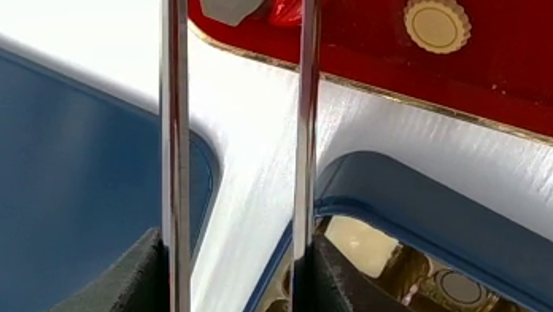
1. If I jog the gripper right, will it be heading toward the blue lid at pixel <16, 177>? Answer yes or no.
No
2. Advancing 18 centimeters: do the gripper fingertips stop short of the blue lid at pixel <16, 177>? Answer yes or no.
No
